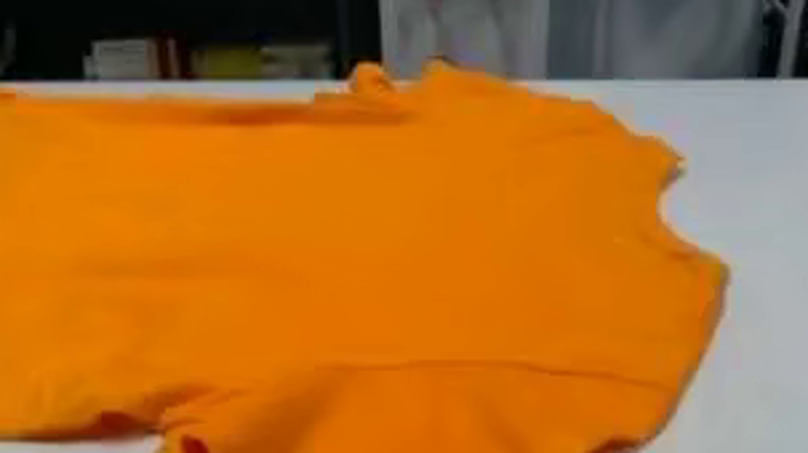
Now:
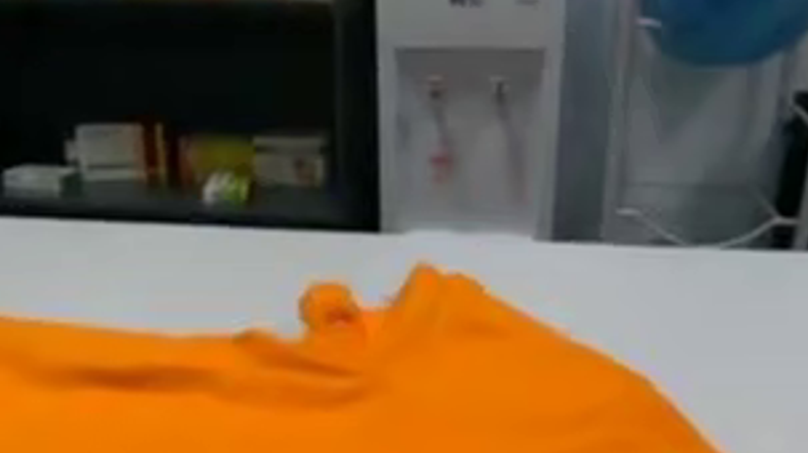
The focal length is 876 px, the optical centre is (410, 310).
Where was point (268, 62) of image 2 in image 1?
out of view
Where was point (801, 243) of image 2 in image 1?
hidden
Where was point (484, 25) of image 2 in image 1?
out of view
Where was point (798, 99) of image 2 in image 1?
out of view
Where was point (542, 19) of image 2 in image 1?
out of view
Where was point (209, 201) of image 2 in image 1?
hidden
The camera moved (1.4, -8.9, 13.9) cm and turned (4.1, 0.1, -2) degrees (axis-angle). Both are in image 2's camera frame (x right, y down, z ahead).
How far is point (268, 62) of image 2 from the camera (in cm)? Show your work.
Same point in image 1: out of view, so can't triangulate
Depth ≈ 180.6 cm
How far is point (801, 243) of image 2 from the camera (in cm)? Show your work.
Same point in image 1: hidden, so can't triangulate
Depth ≈ 150.4 cm
